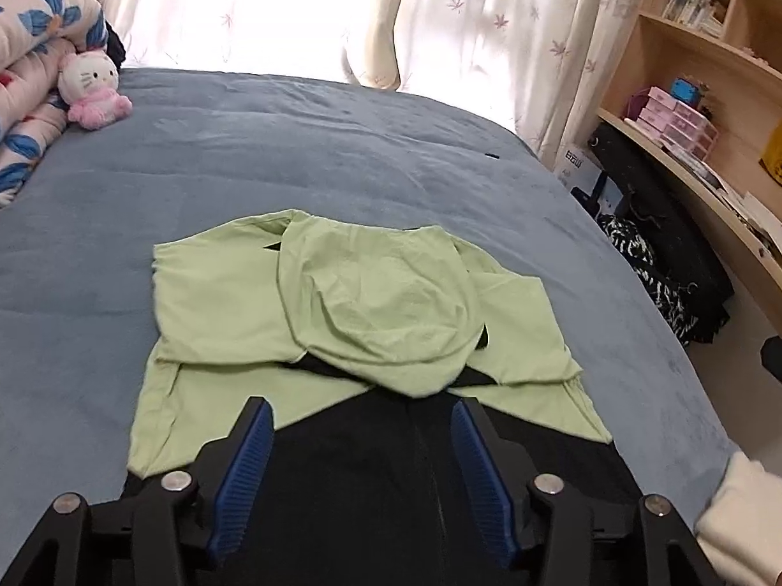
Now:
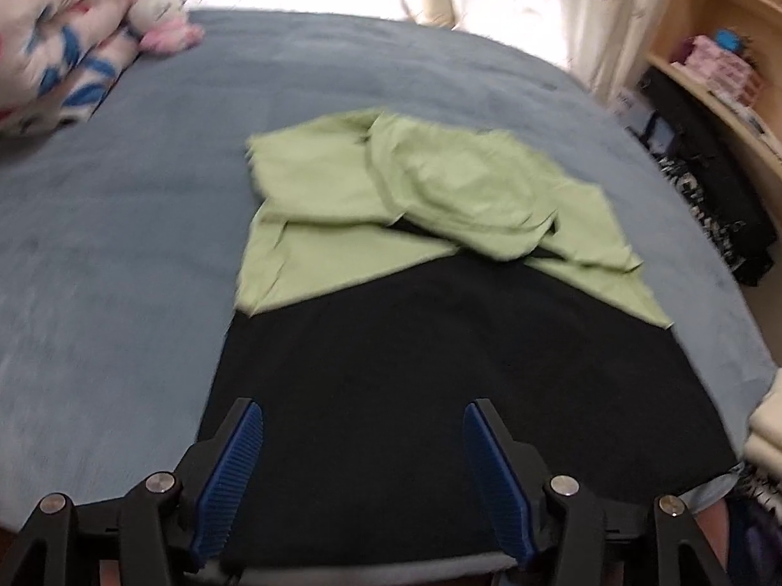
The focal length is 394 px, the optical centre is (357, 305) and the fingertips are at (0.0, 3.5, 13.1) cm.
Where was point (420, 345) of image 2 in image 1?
[316, 513]
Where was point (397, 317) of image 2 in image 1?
[293, 480]
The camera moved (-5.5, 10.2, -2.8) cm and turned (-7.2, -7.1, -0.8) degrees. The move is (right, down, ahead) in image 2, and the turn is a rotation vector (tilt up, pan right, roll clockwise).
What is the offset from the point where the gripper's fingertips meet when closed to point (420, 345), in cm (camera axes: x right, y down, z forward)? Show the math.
Same point in image 1: (316, 513)
Lens distortion: too large to triangulate
Depth: about 35.2 cm
Right of the camera = (x - centre x) * depth / focal length = (420 - 357) * 35.2 / 394 = 5.6 cm
Down from the camera = (y - centre y) * depth / focal length = (345 - 305) * 35.2 / 394 = 3.6 cm
Offset = (right, down, depth) - fingertips = (5.6, 3.6, 35.2) - (0.0, 3.5, 13.1) = (5.6, 0.1, 22.1) cm
Would the fingertips close on that exact spot? no
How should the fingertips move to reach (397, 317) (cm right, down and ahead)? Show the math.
Same point in image 1: (293, 480)
Lens distortion: too large to triangulate
Depth: about 36.9 cm
Right of the camera = (x - centre x) * depth / focal length = (397 - 357) * 36.9 / 394 = 3.7 cm
Down from the camera = (y - centre y) * depth / focal length = (317 - 305) * 36.9 / 394 = 1.1 cm
Offset = (right, down, depth) - fingertips = (3.7, 1.1, 36.9) - (0.0, 3.5, 13.1) = (3.7, -2.4, 23.8) cm
Would the fingertips close on that exact spot? no
